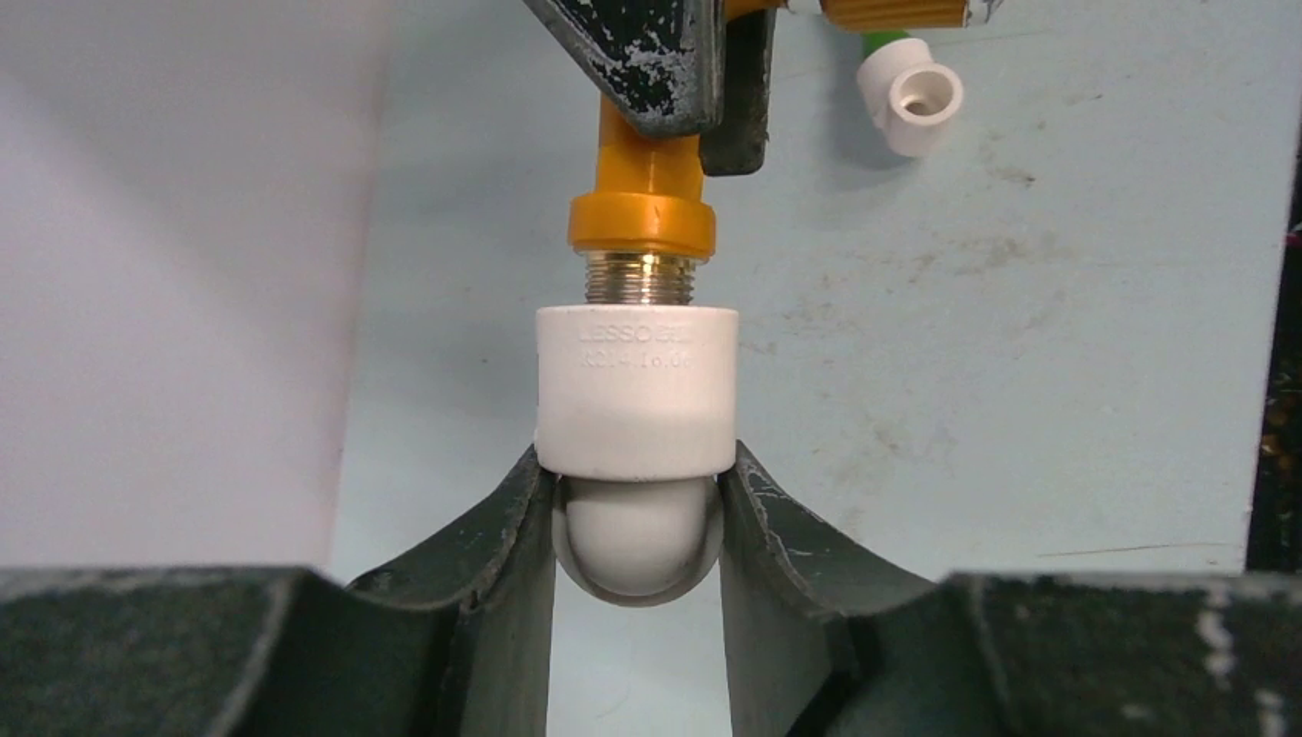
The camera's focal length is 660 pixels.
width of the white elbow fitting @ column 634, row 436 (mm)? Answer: roughly 36 millimeters
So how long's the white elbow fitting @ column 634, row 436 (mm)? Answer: It measures roughly 55 millimeters.
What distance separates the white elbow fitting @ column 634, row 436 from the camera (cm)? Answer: Roughly 11 centimeters from the viewpoint.
